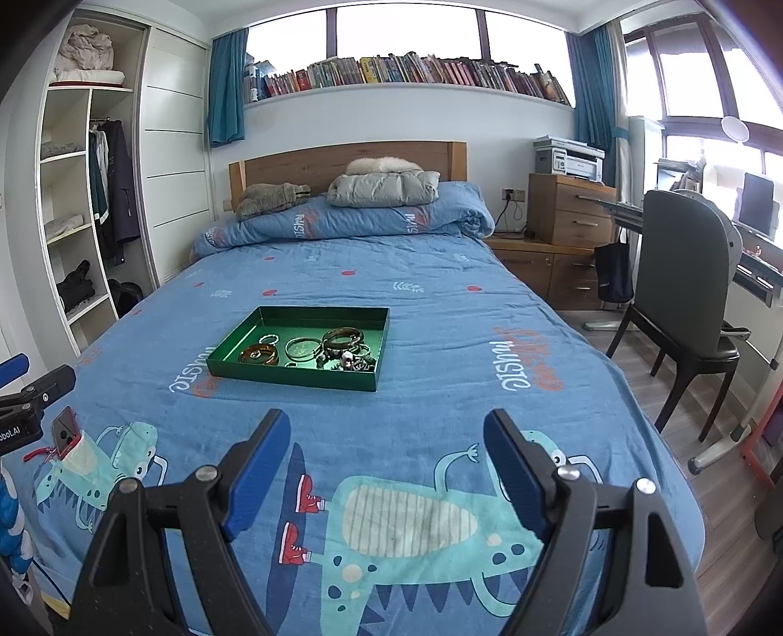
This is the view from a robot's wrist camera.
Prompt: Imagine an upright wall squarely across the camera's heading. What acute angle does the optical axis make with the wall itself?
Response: Approximately 63 degrees.

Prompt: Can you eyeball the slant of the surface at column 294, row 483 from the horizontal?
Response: Approximately 0 degrees.

